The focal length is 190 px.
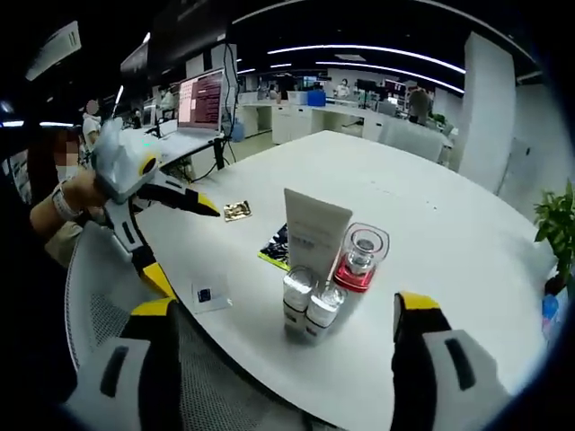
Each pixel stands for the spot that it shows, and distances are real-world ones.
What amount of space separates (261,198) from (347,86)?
5.55 m

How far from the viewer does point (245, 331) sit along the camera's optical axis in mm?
222

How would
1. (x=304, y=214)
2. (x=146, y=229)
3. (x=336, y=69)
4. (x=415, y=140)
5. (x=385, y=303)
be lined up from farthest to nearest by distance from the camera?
(x=336, y=69) > (x=415, y=140) > (x=146, y=229) > (x=385, y=303) > (x=304, y=214)

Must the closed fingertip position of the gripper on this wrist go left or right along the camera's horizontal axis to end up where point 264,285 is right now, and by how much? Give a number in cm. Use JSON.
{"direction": "left", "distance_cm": 4.5}

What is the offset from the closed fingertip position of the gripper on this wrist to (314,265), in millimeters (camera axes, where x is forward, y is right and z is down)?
(48, 17, -6)

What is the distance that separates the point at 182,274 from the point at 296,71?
20.331 ft

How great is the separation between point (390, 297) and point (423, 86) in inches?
221.42

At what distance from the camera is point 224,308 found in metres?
0.25

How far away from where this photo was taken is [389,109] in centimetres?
308.3

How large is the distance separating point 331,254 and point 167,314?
13.4cm

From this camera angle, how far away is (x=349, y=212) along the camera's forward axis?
13.4 centimetres

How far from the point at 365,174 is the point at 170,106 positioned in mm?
4055

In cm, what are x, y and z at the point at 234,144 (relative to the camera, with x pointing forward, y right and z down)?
(323.5, -95.7, -130.3)

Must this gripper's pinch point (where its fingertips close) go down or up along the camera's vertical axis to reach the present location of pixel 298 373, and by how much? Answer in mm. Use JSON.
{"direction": "down", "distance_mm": 144}

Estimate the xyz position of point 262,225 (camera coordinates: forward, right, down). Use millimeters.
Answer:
(402, -49, 24)

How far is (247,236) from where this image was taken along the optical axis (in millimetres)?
376

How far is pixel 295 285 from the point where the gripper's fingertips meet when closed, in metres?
0.03

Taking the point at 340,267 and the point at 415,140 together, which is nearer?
the point at 340,267

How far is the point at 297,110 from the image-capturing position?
2511 mm

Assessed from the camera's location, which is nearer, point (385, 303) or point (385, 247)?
point (385, 247)

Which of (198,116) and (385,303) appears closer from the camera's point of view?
(385,303)

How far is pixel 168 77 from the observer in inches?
120.82

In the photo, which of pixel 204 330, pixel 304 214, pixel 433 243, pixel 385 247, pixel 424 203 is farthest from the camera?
pixel 424 203

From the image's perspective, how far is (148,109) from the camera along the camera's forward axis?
3.411ft

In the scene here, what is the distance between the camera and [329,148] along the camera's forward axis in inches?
32.23

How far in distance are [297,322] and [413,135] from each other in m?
1.26

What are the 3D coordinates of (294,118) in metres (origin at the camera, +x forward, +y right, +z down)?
(2.621, 0.129, -1.459)
